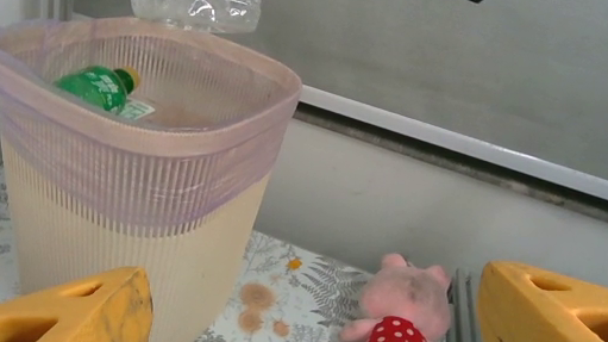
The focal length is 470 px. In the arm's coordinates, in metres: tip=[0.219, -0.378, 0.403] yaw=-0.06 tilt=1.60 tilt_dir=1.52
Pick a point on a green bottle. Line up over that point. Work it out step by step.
Green bottle: pixel (101, 88)
Where the gripper would land: below the picture
Offset right in the picture ≈ -0.185 m
Offset up in the picture ≈ 0.367 m
Picture right, in the arm's axes = (cos(yaw), sin(yaw)) = (cos(-0.06), sin(-0.06)) = (0.998, -0.060)
Picture up, in the arm's axes = (-sin(yaw), cos(yaw)) = (0.060, 0.998)
Move = offset right × picture right + offset up × picture up = -0.185 × (0.998, -0.060) + 0.367 × (0.060, 0.998) = (-0.163, 0.377) m
Goal = tip + move = (0.219, -0.378) + (-0.163, 0.377) = (0.056, -0.001) m
Distance to move = √((-0.163)² + 0.377²) = 0.411 m
Lined up before moving (within 0.02 m)? 0.411 ≥ 0.02, so no
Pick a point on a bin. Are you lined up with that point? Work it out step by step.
Bin: pixel (144, 186)
Where the gripper would land: below the picture
Offset right in the picture ≈ -0.096 m
Offset up in the picture ≈ 0.226 m
Picture right, in the arm's axes = (cos(yaw), sin(yaw)) = (cos(-0.06), sin(-0.06)) = (0.998, -0.060)
Picture up, in the arm's axes = (-sin(yaw), cos(yaw)) = (0.060, 0.998)
Move = offset right × picture right + offset up × picture up = -0.096 × (0.998, -0.060) + 0.226 × (0.060, 0.998) = (-0.082, 0.231) m
Goal = tip + move = (0.219, -0.378) + (-0.082, 0.231) = (0.137, -0.147) m
Distance to move = √((-0.082)² + 0.231²) = 0.245 m
Lined up (within 0.02 m)? 0.245 ≥ 0.02, so no
